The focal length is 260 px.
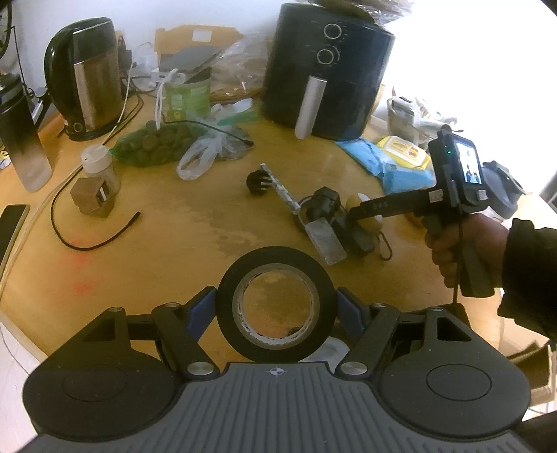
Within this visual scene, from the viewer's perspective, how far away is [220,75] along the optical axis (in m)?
0.584

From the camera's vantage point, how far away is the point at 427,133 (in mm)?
477

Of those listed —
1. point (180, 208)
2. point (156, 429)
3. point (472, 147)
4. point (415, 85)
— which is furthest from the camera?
point (415, 85)

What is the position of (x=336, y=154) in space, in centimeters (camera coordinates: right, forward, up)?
(12.7, 52.0, 16.5)

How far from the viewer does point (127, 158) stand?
388 millimetres

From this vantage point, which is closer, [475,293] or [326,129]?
[475,293]

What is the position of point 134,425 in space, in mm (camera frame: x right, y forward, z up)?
(-30, 36, -40)

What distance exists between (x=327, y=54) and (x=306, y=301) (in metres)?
0.420

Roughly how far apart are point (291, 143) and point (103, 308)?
1.471 ft

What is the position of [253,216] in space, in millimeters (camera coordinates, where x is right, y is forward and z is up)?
(-33, 379, 24)

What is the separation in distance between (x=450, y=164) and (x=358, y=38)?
0.299 meters

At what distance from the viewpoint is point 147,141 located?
384mm

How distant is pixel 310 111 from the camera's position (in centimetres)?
43.8

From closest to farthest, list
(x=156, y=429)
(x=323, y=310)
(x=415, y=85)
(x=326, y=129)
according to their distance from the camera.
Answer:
(x=156, y=429) → (x=323, y=310) → (x=326, y=129) → (x=415, y=85)

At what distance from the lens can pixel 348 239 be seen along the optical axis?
35.4 centimetres

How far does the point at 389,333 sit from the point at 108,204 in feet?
1.277

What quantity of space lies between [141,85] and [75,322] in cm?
62.5

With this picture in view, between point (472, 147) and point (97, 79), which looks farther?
point (97, 79)

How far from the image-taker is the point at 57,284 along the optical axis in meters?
0.251

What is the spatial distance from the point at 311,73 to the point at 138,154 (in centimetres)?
35.2

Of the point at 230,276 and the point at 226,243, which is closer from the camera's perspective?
the point at 230,276

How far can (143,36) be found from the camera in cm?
72.6

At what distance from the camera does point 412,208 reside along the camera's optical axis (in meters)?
0.262
